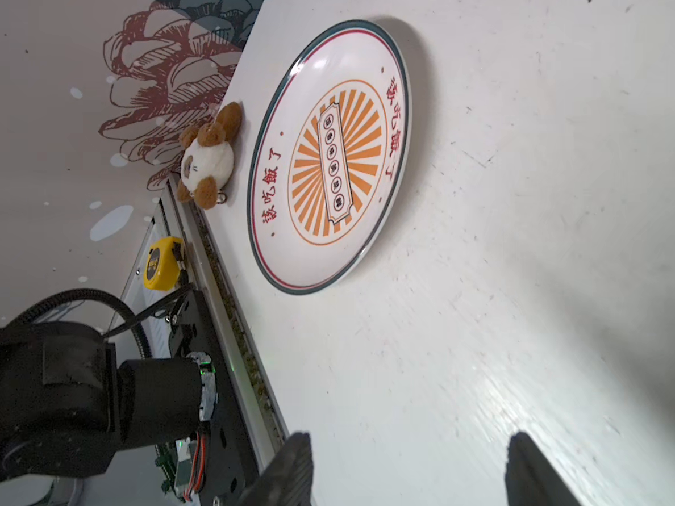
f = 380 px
Guess how far the spot at x=188, y=184 is from the lens. Answer in inches.
16.2
Which one is more in the foreground, the spot at x=657, y=83 or the spot at x=233, y=243?
spot at x=657, y=83
Please compute the straight-line distance between the spot at x=657, y=83 and the spot at x=188, y=184. Answer in inches.
15.4
depth of the spot at x=455, y=436 relative to the spot at x=663, y=309, how much more
Answer in inches.
2.3
what is distance of the spot at x=591, y=90 to the camera
Answer in inches.
5.6
Say the depth of the spot at x=483, y=326. Answer in inches.
6.7
distance from the spot at x=455, y=436 to the spot at x=233, y=243 in inches?
11.0
Could you work out the distance between the spot at x=591, y=90 and the spot at x=663, y=309 in inches?
3.5
